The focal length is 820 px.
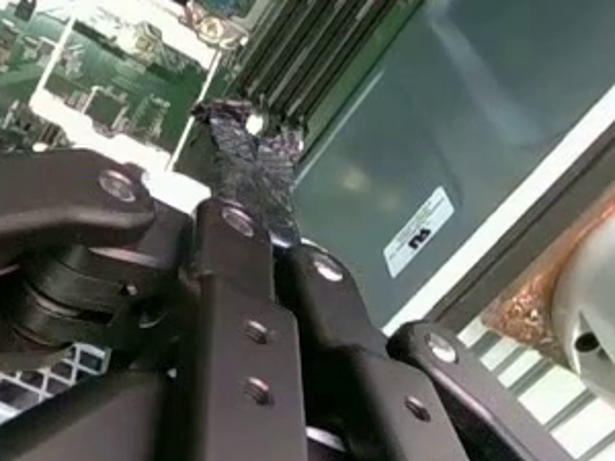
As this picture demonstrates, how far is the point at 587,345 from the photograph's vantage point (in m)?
0.445

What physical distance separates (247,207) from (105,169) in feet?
0.088

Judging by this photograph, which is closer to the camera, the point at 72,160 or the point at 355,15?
the point at 72,160

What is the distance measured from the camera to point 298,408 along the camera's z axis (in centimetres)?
8.4

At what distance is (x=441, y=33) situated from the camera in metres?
0.320

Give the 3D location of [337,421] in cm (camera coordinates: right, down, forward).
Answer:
(0.3, 2.3, 10.1)

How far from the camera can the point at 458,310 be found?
0.236 metres

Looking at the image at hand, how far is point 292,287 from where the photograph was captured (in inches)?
4.87

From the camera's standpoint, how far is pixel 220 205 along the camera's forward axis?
0.127m

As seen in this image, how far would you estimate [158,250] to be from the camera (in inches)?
4.45

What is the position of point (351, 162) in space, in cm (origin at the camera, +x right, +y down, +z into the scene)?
(1.7, -2.7, 33.6)

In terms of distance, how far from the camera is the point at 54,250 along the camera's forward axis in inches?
4.02

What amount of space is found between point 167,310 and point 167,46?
0.810 ft

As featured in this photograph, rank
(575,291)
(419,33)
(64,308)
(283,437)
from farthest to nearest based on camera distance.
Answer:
(575,291) > (419,33) > (64,308) > (283,437)

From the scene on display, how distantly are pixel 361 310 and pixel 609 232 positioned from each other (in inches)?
12.66

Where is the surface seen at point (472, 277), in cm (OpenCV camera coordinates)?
(4.3, 1.3, 23.0)

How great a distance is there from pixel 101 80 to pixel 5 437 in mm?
293

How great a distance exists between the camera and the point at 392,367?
0.105m

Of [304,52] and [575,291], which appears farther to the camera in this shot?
[575,291]

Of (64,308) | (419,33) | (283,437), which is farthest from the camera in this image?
(419,33)

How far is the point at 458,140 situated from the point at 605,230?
177mm

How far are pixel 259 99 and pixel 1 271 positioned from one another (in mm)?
258

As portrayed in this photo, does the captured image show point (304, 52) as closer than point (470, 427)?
No
